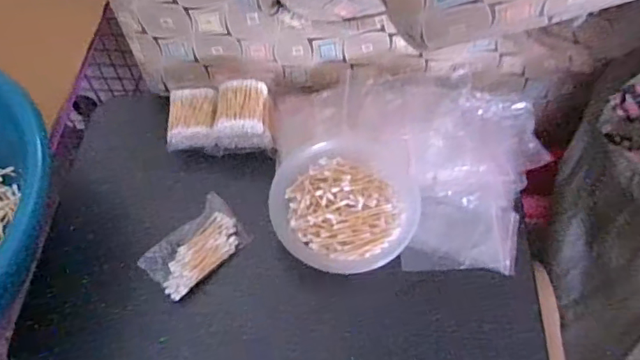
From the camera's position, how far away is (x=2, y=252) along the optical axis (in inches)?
17.32

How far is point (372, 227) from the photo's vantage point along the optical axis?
555mm

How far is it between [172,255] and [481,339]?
0.364m

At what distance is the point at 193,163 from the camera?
659mm

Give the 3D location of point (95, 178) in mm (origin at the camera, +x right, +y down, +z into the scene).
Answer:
(-293, -2, 647)

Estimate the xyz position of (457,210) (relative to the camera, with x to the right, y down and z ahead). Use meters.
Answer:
(0.170, 0.037, 0.603)

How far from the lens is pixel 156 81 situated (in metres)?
0.671

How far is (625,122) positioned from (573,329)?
13.08 inches

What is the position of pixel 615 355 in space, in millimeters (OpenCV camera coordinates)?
(425, 253, 699)

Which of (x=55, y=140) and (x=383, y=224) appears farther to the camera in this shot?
(x=55, y=140)

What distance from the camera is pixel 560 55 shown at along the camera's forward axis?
2.295 ft

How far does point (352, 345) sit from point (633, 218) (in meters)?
0.393

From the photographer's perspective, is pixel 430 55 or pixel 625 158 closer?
pixel 625 158

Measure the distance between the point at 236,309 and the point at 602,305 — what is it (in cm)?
52.5

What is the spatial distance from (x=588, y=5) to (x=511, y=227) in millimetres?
276

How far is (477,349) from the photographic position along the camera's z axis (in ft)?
1.806

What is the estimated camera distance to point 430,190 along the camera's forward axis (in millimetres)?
606

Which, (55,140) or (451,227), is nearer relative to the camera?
(451,227)

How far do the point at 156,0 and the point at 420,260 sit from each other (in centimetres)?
43.0

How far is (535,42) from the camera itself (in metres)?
0.683

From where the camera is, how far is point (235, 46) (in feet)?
2.069
